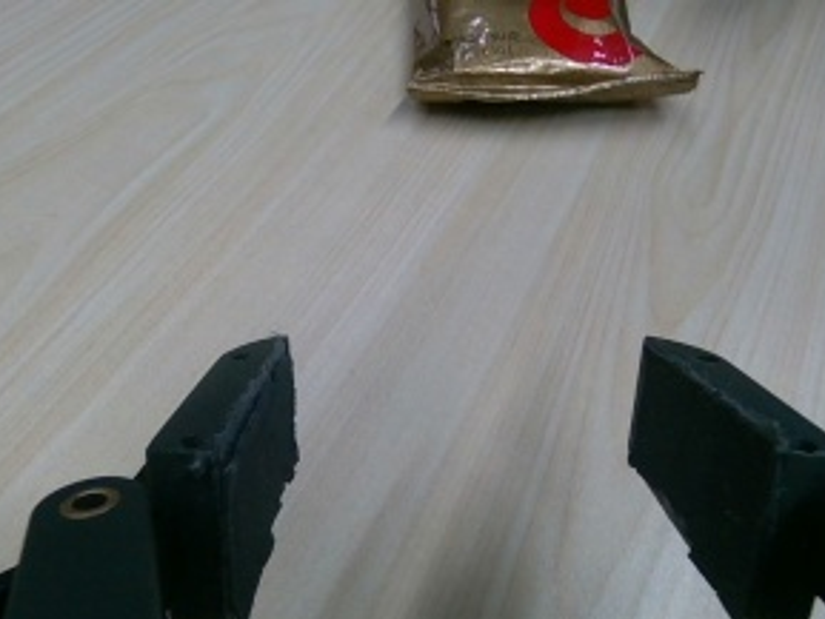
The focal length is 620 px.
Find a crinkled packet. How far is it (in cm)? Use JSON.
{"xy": [506, 49], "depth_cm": 19.9}
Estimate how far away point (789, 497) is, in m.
0.069
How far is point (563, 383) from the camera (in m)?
0.154
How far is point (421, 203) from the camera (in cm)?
18.8
